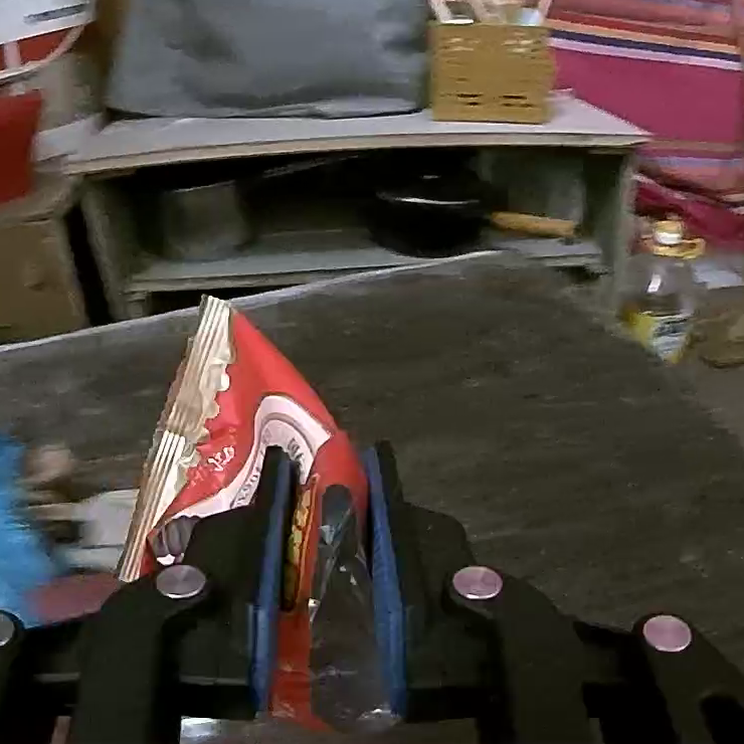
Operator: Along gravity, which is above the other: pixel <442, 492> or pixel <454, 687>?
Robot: pixel <454, 687>
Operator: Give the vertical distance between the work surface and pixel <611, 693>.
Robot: approximately 16.3 centimeters
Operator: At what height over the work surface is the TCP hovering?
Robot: approximately 13.8 centimeters
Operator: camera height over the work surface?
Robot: approximately 23.4 centimeters
